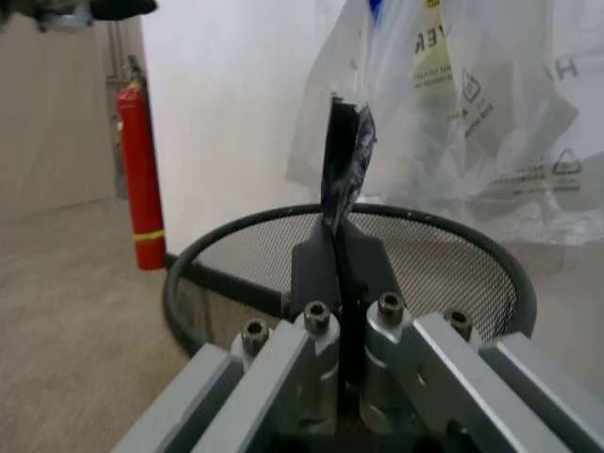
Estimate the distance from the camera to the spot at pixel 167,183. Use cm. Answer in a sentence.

The camera is 88.5 centimeters from the spot at pixel 167,183.

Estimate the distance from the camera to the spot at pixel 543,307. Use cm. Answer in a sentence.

The camera is 41.3 centimeters from the spot at pixel 543,307.

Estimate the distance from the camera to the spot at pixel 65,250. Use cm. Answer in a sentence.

The camera is 116.0 centimeters from the spot at pixel 65,250.

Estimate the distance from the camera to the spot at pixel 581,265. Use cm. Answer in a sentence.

The camera is 38.2 centimeters from the spot at pixel 581,265.

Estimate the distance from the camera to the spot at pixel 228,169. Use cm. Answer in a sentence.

The camera is 72.7 centimeters from the spot at pixel 228,169.

